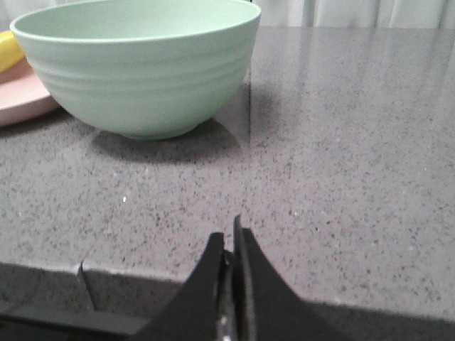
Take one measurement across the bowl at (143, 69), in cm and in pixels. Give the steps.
Actual size ≈ 15.4 cm
Edge pixels: (34, 69), (246, 69)
Size in the image = 246 − 34 = 212 px
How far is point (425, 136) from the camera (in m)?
0.304
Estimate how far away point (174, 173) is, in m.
0.262
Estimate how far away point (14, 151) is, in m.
0.296
